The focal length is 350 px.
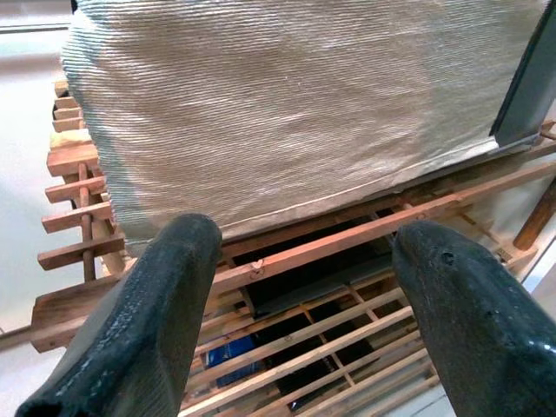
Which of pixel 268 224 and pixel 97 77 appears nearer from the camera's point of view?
pixel 97 77

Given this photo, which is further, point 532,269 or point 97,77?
point 532,269

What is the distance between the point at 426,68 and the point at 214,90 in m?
0.154

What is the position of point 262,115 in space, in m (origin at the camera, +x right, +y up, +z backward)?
(-0.010, 0.054, -0.207)

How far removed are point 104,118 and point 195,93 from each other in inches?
1.99

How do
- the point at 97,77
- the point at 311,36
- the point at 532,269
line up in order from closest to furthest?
1. the point at 97,77
2. the point at 311,36
3. the point at 532,269

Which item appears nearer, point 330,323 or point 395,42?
point 395,42

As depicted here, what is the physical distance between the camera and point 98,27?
0.160 metres

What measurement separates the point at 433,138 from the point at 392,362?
0.526 metres

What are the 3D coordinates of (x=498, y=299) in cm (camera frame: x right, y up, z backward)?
(4.0, -1.7, -6.2)

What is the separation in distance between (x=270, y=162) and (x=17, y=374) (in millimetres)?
945

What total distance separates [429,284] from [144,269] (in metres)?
0.063

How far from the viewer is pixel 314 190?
258 mm

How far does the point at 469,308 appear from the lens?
65mm

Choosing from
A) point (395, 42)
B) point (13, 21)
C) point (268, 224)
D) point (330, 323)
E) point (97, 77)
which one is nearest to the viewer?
point (97, 77)

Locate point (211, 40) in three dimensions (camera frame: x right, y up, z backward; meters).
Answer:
(-0.034, 0.083, -0.173)

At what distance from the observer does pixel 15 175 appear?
612 mm

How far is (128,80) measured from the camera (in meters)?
0.172

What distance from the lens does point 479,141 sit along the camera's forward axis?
0.327 metres

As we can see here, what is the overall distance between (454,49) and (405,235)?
0.706 feet

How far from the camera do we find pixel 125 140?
0.190 m

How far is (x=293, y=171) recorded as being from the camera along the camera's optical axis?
0.789ft

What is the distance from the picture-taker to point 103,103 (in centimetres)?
17.8
